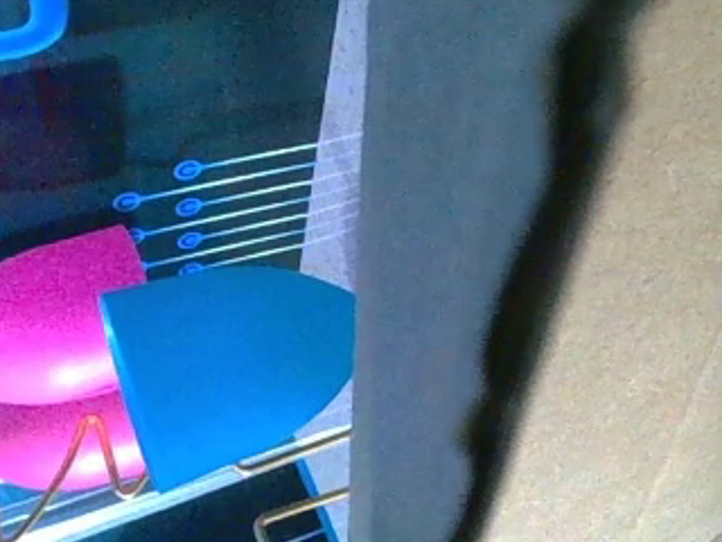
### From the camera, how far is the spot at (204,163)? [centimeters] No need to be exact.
55 cm

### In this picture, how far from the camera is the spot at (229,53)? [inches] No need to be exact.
19 in

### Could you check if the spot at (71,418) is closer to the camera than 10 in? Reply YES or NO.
NO

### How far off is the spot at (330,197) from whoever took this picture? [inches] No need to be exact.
23 in

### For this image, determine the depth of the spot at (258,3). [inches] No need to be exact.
18 in

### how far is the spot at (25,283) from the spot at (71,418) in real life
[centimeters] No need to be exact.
9 cm

